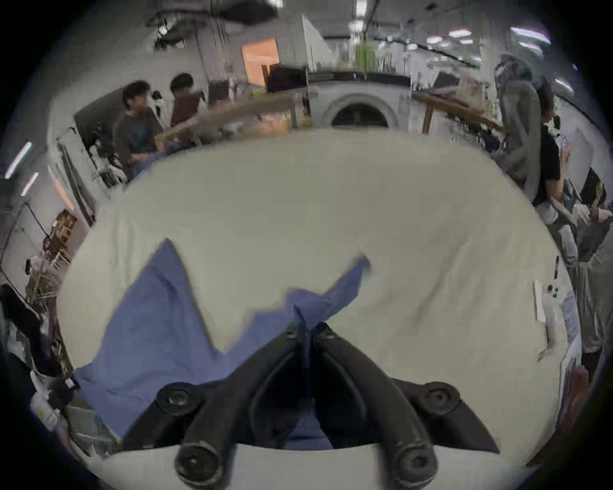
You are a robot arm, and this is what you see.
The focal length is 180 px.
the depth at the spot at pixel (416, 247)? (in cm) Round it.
About 25 centimeters.
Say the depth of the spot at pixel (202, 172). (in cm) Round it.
Looks like 54 centimeters.
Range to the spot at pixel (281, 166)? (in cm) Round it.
Approximately 47 centimeters.
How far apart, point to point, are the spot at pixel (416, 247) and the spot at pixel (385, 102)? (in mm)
Estimated: 973 millimeters.
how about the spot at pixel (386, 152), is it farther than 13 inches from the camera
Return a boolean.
true
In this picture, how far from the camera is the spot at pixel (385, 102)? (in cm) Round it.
74 centimeters, roughly.
